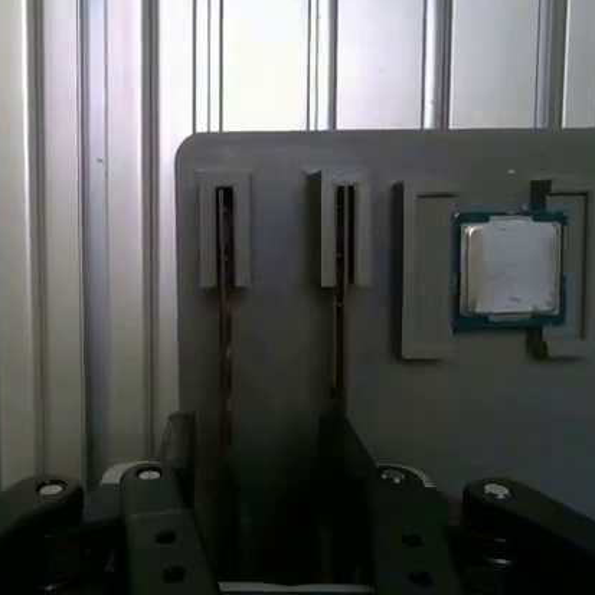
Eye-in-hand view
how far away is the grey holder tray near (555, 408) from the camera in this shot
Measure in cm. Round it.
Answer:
19
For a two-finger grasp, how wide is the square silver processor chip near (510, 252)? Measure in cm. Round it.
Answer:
3
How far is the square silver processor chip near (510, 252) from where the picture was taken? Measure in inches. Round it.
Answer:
7
